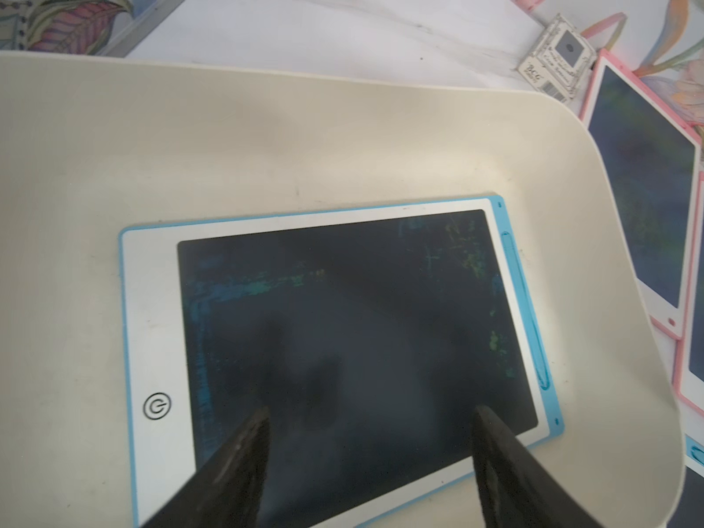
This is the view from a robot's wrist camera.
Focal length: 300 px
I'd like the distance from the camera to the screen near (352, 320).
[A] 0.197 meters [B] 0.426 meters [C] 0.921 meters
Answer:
A
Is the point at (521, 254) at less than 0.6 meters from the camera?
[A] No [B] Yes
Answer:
B
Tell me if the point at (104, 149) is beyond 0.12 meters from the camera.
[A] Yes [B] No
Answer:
A
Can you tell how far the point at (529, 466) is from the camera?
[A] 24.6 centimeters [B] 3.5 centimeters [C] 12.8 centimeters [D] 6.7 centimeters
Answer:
D
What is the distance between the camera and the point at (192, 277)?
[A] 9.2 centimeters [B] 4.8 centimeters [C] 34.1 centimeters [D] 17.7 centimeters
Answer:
D
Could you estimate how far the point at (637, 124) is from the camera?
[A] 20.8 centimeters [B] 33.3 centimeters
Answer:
B
